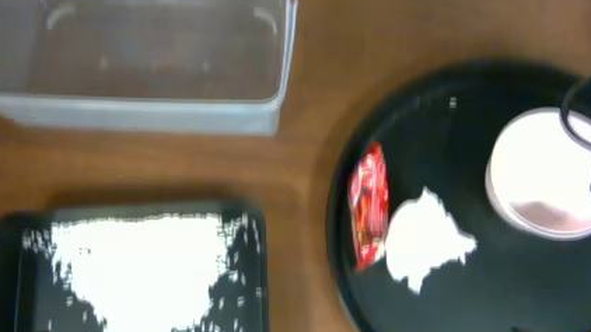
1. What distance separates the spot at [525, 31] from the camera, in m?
0.523
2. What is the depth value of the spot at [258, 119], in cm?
42.6
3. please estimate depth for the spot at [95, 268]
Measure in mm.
446
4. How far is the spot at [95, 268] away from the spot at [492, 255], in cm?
39.5
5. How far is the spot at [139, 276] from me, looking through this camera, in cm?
44.4
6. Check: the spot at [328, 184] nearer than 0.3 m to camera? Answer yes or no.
no
